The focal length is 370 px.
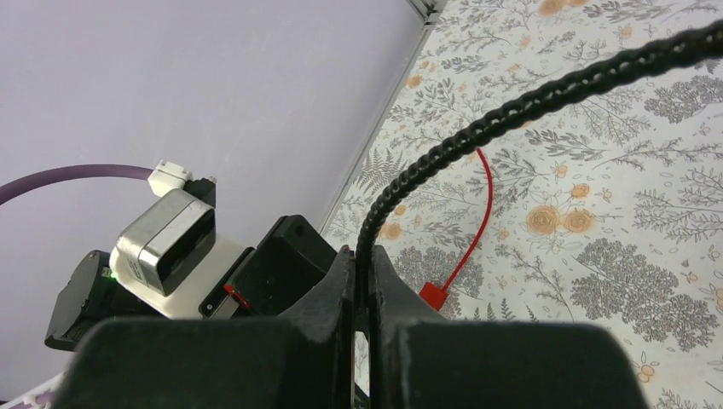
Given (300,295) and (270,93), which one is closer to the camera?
(300,295)

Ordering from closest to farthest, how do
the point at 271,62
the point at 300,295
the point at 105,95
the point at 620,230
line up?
the point at 300,295 → the point at 620,230 → the point at 105,95 → the point at 271,62

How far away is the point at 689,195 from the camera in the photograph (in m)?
0.373

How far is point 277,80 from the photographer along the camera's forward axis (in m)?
0.682

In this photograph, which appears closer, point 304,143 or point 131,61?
point 131,61

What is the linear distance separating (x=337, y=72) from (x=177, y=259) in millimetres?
641

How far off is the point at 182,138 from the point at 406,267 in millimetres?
429

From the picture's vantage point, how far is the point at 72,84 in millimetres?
512

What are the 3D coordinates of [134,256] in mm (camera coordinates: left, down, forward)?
(108, 22, 171)

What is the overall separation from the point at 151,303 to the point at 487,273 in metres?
0.400

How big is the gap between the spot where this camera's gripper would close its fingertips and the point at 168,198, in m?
0.106

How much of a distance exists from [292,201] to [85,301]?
576mm

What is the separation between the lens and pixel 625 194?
412mm

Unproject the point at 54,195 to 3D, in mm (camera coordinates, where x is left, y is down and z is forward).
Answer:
(459, -19, 538)

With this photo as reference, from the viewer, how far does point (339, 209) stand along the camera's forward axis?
74.1 centimetres

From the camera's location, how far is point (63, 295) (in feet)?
0.776

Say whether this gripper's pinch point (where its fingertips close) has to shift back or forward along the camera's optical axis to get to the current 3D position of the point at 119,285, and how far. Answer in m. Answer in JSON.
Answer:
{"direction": "forward", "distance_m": 0.072}

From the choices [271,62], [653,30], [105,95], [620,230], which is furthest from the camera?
[271,62]

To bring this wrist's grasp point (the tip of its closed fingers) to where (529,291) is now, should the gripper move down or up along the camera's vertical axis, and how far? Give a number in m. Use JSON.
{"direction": "down", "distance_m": 0.082}

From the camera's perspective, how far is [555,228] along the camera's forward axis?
44.9 centimetres

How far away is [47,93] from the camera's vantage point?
499mm

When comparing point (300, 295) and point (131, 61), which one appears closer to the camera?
point (300, 295)

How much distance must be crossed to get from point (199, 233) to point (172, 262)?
2.0 centimetres

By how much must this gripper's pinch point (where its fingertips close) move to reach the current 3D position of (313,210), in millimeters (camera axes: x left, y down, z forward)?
(114, -15, 671)

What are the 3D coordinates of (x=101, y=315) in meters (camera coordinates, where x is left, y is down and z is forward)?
(0.155, 0.063, 0.214)

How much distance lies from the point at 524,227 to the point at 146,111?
0.587 metres

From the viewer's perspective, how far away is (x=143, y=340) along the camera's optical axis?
0.109 ft
